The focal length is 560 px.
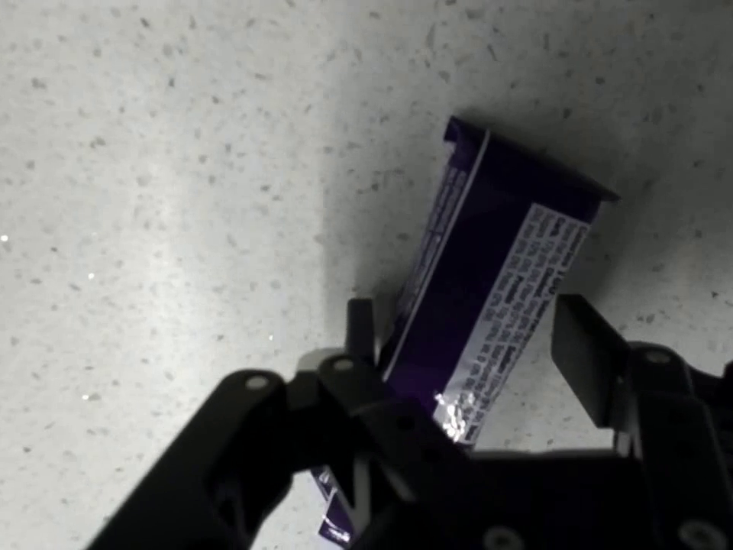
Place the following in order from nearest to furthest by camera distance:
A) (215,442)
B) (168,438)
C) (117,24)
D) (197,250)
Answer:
(215,442), (117,24), (197,250), (168,438)

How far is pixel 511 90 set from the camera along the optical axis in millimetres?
152

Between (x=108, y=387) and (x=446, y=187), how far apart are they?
0.12 metres

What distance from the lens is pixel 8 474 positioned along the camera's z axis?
187 millimetres

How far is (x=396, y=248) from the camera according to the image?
0.17 m

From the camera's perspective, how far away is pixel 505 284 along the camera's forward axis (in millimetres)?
150

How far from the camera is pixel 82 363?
17.4 cm

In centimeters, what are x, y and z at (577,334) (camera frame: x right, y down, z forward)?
(5.4, 1.5, 14.2)

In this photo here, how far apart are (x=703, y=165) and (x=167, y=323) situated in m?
0.17

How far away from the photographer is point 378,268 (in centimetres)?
16.7

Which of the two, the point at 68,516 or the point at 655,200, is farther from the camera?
the point at 68,516

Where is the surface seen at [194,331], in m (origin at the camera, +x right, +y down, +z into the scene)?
(-0.053, 0.017, 0.172)

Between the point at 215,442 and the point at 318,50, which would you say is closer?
the point at 215,442

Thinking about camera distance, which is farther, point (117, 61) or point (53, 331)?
point (53, 331)

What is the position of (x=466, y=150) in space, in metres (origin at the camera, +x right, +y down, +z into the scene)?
(0.026, -0.032, 0.145)

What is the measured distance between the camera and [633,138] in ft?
0.52

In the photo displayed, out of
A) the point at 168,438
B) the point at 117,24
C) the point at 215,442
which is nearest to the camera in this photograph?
the point at 215,442

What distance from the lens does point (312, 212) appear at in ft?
0.53

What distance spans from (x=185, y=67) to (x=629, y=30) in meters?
0.12

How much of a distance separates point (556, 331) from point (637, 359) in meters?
0.04

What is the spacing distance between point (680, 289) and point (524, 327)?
0.192 ft

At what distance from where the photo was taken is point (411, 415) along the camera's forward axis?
0.10 metres

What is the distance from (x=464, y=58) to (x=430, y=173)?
0.03 meters
